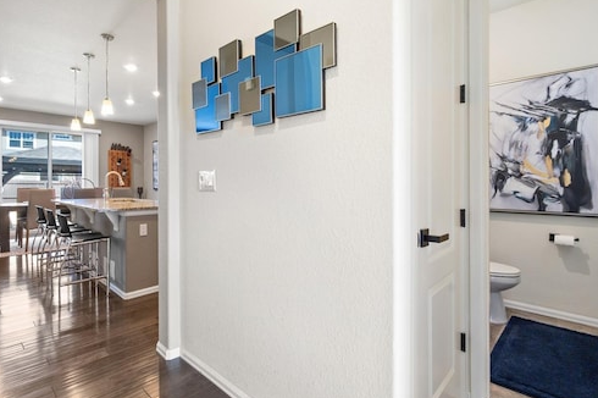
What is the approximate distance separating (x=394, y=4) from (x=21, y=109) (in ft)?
27.6

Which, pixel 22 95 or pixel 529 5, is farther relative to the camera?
pixel 22 95

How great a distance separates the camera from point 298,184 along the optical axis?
1.52 metres

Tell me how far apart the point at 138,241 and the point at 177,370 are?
176cm

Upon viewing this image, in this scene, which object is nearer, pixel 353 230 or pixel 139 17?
pixel 353 230

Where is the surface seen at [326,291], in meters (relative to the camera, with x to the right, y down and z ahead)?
(0.11, 0.38, 1.43)

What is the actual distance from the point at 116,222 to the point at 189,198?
1872 millimetres

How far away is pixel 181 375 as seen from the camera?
208 centimetres

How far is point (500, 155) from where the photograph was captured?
3.22 m

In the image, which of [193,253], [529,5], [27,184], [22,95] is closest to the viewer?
[193,253]

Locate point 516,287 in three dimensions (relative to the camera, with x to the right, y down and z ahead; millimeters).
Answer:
(1989, 804, 3260)

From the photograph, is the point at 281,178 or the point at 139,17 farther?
the point at 139,17

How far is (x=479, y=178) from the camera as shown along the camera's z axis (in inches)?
71.9

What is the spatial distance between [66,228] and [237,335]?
9.05 feet

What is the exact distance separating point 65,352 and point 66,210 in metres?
3.80

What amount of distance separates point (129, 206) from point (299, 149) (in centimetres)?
277

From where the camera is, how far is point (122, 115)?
25.1ft

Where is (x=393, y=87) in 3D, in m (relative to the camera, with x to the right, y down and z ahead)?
(0.33, -0.39, 1.18)

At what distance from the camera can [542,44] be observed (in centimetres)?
299

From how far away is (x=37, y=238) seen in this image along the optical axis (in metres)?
6.58

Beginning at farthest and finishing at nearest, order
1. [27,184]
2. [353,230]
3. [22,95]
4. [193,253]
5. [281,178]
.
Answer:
[27,184], [22,95], [193,253], [281,178], [353,230]

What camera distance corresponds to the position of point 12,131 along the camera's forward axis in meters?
6.79

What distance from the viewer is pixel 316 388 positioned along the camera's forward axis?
4.87 ft
